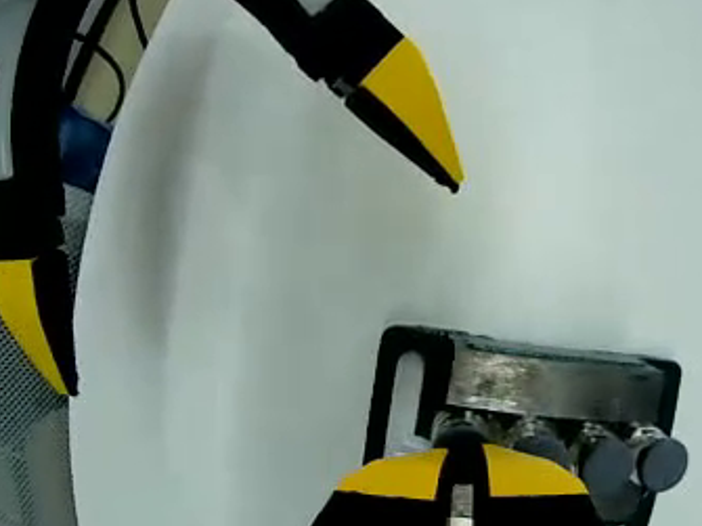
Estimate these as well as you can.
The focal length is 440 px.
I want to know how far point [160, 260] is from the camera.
about 0.218 m

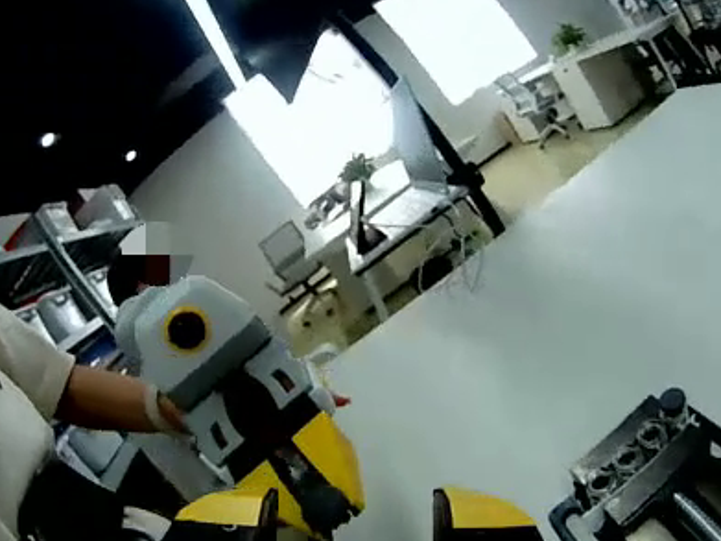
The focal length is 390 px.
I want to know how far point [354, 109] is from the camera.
about 4.173 m

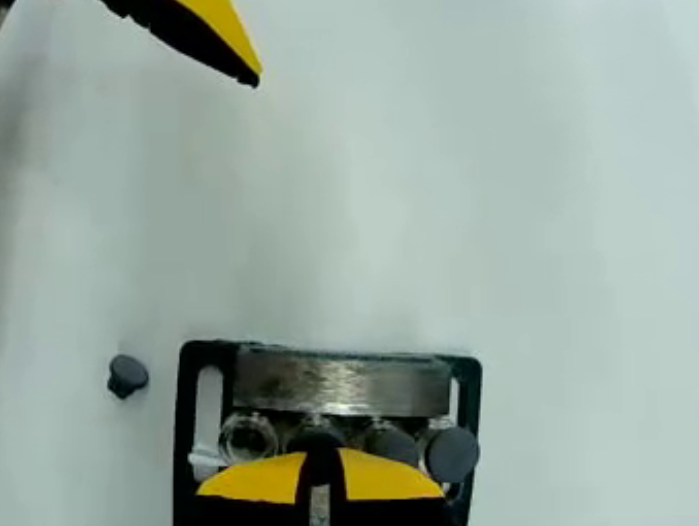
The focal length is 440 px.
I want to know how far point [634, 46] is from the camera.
about 0.272 m

